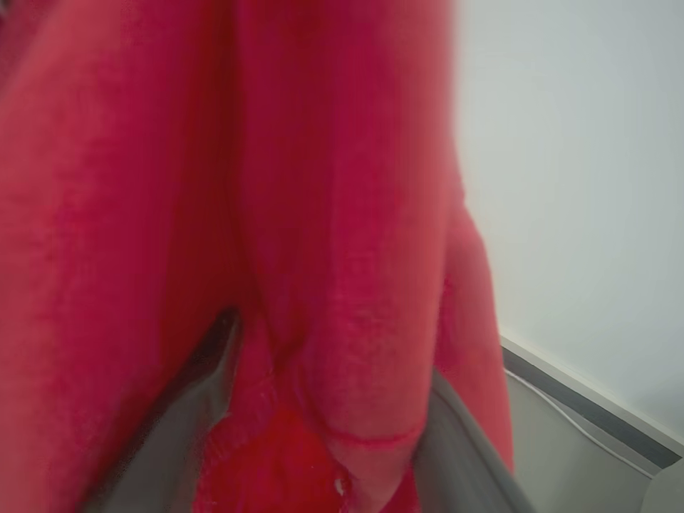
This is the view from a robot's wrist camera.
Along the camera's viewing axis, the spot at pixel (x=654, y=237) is 40 centimetres out.
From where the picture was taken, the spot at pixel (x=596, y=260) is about 43 centimetres away.
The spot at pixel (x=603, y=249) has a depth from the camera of 42 centimetres.
